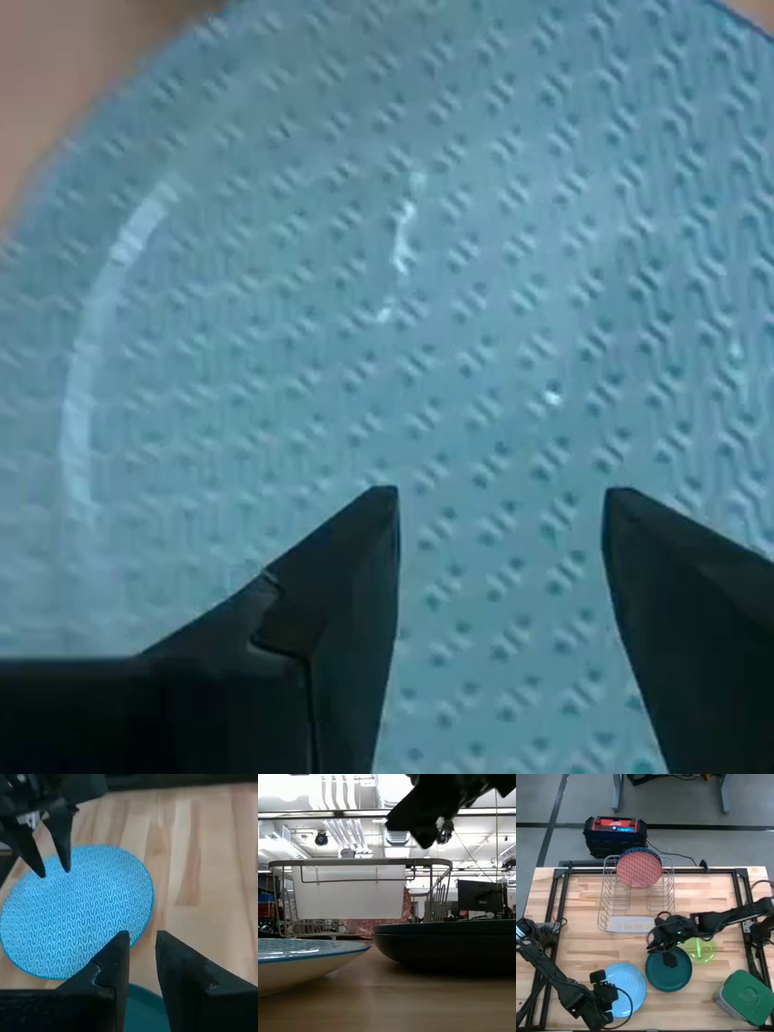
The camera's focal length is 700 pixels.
How far apart are the jaw tips and the light blue plate @ (456, 323) in meters? No need to be exact. 0.06 metres.
